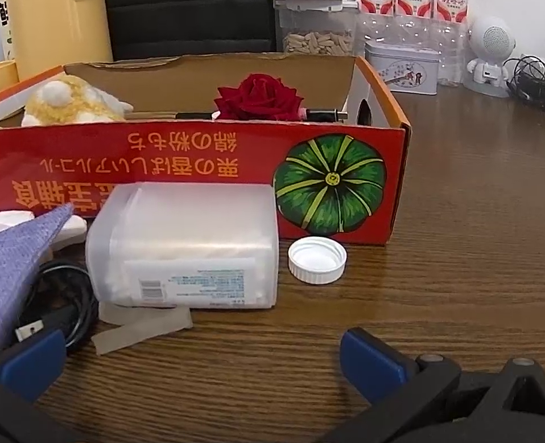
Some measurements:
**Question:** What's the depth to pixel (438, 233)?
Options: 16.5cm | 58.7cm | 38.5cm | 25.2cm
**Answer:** 25.2cm

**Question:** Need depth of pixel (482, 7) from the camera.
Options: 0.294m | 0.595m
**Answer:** 0.595m

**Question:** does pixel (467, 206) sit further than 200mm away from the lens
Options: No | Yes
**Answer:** Yes

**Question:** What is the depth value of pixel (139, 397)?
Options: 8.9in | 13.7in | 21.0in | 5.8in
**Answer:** 5.8in

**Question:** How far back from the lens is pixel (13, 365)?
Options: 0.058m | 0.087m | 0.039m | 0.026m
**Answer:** 0.087m

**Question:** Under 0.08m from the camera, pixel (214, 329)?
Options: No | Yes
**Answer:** No

